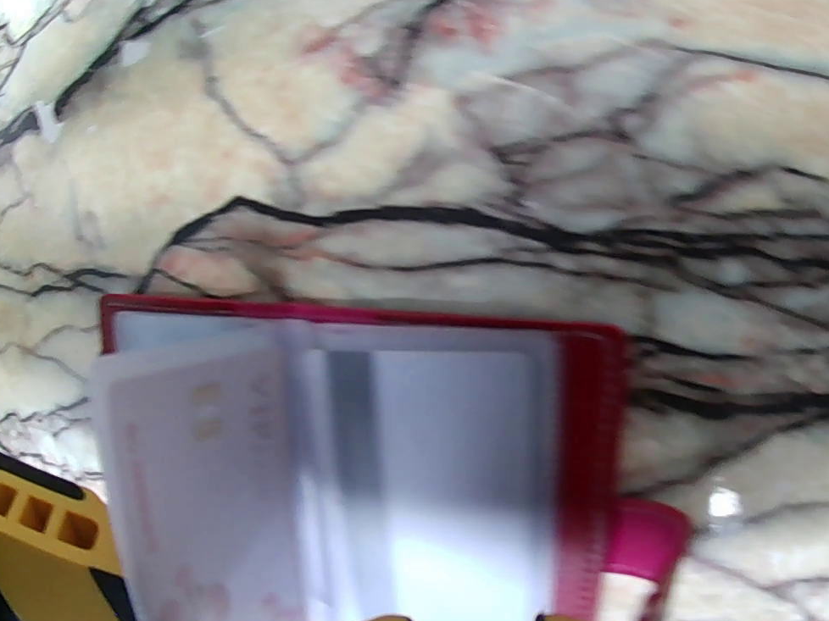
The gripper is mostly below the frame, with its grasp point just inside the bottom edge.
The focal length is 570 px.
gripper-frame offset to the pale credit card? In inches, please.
2.4 inches to the left; 0.4 inches up; 0.6 inches forward.
